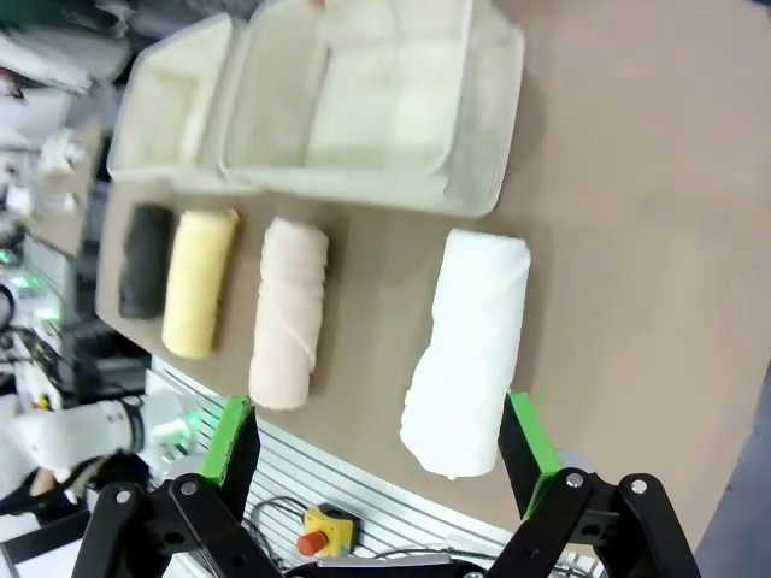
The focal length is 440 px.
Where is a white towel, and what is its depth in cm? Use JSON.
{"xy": [470, 349], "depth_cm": 35.2}
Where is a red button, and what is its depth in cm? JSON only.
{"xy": [316, 537], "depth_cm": 62.1}
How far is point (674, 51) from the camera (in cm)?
30.8
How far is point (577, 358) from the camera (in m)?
0.37
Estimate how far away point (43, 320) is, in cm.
151.1
